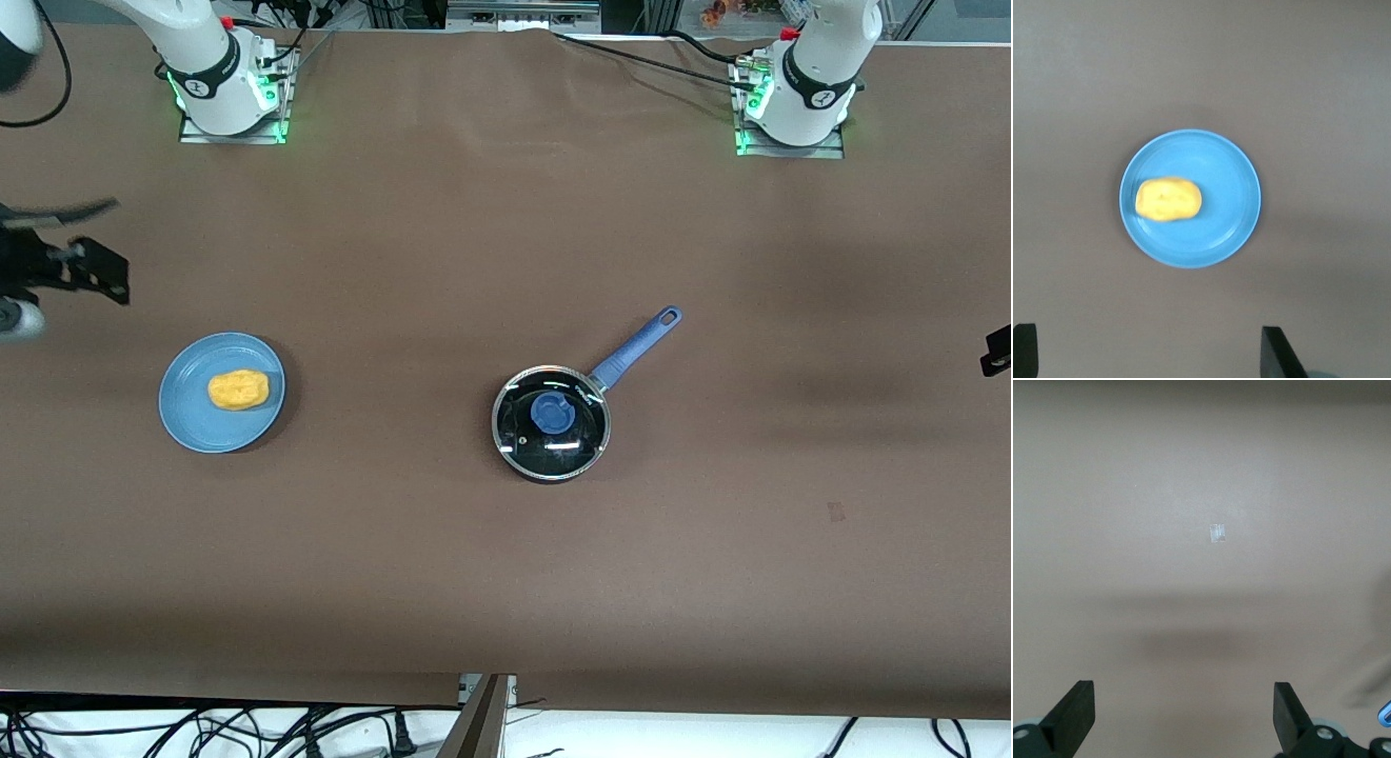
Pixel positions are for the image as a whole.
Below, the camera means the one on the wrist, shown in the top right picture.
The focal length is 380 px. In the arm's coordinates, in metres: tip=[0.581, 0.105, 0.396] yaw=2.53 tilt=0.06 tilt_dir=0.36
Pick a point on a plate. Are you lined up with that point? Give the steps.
Plate: at (1225, 225)
Where the gripper would land: (1176, 197)
Offset right in the image ≈ 0.069 m
Offset up in the image ≈ -0.051 m
Image right, in the arm's axes = (cos(yaw), sin(yaw)) = (cos(2.53), sin(2.53)) = (-0.819, 0.574)
Image up, in the arm's axes = (-sin(yaw), cos(yaw)) = (-0.574, -0.819)
Move = offset right × image right + offset up × image up = 0.069 × (-0.819, 0.574) + (-0.051) × (-0.574, -0.819) = (-0.027, 0.081) m
Target = tip + move = (0.581, 0.105) + (-0.027, 0.081) = (0.554, 0.186) m
Length of the move = √((-0.027)² + 0.081²) = 0.085 m
Lined up (within 0.02 m)? 0.085 ≥ 0.02, so no
